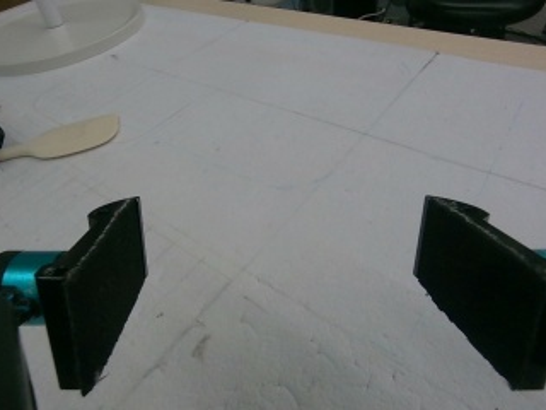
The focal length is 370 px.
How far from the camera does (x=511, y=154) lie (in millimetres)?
217

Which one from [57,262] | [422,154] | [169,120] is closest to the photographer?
[57,262]

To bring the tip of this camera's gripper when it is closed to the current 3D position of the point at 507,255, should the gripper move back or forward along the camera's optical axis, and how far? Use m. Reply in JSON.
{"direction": "back", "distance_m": 0.039}

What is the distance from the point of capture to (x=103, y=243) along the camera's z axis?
0.075m

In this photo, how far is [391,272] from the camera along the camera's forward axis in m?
0.168

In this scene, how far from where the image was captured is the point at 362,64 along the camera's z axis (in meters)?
0.307

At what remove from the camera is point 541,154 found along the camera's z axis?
215mm

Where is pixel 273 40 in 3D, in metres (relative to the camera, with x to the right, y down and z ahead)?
(0.000, -0.158, 0.357)

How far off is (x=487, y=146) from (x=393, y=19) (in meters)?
1.520

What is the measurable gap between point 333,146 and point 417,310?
0.113 m

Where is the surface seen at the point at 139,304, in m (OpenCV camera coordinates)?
(-0.061, 0.045, 0.162)

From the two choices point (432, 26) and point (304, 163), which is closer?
point (304, 163)

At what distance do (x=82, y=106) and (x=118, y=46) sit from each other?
0.122 m

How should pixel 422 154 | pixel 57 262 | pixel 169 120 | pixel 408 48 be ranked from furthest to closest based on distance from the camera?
pixel 408 48
pixel 169 120
pixel 422 154
pixel 57 262

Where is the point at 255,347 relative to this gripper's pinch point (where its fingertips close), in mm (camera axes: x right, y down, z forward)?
(-6, 50, 34)

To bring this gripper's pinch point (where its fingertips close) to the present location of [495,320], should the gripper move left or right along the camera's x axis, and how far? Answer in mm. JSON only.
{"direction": "right", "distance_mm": 45}

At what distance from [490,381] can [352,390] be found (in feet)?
0.155

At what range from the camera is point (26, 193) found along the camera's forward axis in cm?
22.4

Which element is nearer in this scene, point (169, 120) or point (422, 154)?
point (422, 154)

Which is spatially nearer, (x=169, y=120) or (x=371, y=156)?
(x=371, y=156)

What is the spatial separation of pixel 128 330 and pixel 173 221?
6.4cm

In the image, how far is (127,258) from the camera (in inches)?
3.39

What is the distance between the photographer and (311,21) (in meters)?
0.383

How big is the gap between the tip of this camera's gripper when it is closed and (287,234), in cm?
7.4

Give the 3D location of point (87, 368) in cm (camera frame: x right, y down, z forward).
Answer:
(-3.4, 3.0, 6.6)

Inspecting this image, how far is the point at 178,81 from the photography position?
0.315 meters

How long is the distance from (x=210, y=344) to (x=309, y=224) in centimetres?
7.6
